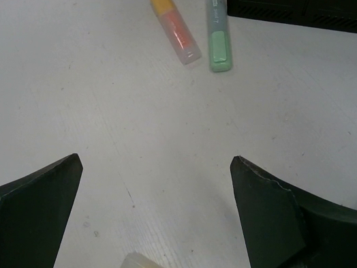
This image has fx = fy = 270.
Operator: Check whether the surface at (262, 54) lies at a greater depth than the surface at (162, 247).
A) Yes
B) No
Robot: A)
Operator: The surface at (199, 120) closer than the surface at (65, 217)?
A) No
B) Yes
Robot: A)
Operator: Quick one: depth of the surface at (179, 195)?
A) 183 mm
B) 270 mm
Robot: B)
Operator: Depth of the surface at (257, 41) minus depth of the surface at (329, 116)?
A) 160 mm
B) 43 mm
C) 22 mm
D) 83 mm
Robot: B)
